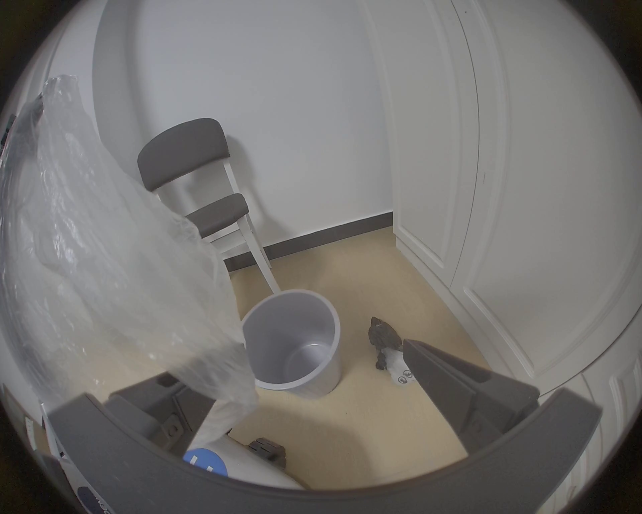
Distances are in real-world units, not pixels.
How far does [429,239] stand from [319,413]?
24.36 inches

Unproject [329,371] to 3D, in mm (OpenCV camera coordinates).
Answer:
(17, 225, 306)

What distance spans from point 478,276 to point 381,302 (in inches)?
13.43

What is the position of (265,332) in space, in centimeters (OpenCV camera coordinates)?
(-14.4, 19.4, 41.7)

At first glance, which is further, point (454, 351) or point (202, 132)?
point (202, 132)

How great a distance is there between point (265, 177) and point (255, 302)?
1.924 ft

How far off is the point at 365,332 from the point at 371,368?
12.4 centimetres

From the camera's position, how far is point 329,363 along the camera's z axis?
26.3 centimetres

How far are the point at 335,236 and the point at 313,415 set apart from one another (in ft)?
2.782

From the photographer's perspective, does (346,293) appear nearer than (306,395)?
No

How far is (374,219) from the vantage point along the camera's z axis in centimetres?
98.0

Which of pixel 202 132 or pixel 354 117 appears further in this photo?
pixel 354 117

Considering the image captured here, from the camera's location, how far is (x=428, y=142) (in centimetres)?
36.6

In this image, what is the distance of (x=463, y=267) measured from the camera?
0.386 meters

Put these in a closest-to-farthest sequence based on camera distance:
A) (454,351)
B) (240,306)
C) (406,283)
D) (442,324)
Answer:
1. (454,351)
2. (442,324)
3. (406,283)
4. (240,306)

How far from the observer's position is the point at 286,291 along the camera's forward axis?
412 millimetres

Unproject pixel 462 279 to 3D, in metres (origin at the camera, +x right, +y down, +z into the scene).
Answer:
(0.399, 0.062, 0.400)

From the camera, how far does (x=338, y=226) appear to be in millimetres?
970

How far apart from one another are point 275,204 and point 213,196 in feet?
1.058

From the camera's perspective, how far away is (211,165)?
26.45 inches

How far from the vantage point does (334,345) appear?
0.912 ft

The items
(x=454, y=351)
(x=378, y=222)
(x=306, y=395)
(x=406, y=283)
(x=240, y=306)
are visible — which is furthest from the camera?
(x=378, y=222)

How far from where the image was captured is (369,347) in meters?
0.483
